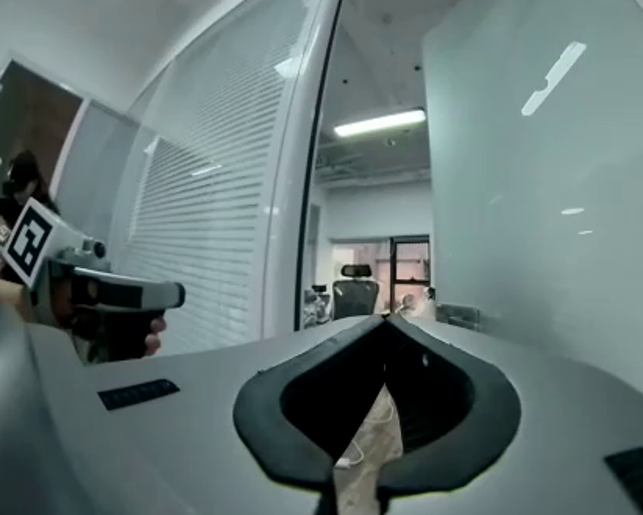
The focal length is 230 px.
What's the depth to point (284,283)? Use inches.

16.9

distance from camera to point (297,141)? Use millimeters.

442

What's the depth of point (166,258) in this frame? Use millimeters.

732

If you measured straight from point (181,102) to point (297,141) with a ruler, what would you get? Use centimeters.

85.5

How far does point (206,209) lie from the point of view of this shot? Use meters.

0.614

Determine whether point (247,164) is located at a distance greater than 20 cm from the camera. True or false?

True

